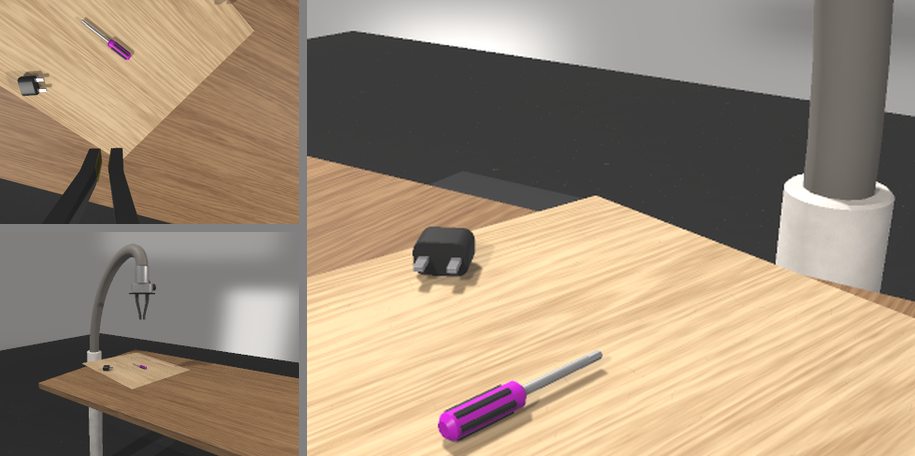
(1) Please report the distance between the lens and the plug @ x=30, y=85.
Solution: 38.8 centimetres
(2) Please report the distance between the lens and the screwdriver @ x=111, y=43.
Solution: 38.0 centimetres
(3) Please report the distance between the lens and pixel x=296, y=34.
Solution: 42.6 centimetres
